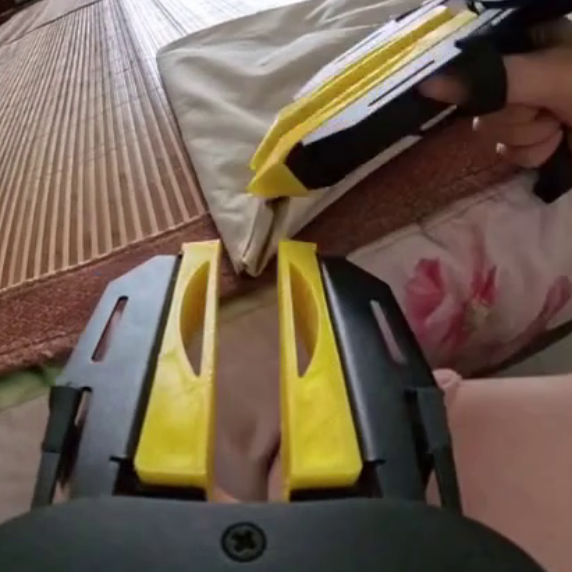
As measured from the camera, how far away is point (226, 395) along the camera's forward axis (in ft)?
1.07

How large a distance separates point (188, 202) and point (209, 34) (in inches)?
15.81

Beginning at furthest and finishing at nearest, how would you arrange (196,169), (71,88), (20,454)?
(71,88) > (196,169) > (20,454)

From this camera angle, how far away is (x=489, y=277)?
33.9 centimetres

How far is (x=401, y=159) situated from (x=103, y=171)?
35.9cm

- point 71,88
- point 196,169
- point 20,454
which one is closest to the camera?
point 20,454

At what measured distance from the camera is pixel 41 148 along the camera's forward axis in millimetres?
518

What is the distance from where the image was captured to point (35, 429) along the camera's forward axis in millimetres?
293

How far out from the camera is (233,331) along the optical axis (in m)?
0.32

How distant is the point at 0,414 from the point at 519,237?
0.52 metres

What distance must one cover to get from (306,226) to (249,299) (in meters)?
0.08

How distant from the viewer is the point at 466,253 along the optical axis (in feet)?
1.10

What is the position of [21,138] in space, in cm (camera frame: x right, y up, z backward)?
(-47.0, 25.8, -55.9)

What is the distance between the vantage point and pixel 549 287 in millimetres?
368

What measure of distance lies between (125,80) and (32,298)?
1.658 ft

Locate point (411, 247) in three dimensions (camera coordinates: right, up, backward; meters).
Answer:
(0.110, 0.033, -0.332)

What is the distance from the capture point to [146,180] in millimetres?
418

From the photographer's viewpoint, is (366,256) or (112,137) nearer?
(366,256)

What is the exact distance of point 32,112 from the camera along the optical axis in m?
0.63

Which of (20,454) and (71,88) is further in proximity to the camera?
(71,88)

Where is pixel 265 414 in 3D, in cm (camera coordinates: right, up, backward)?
(-1.7, -11.2, -33.4)

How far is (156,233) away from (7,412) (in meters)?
0.23

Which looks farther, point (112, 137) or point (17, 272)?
point (112, 137)
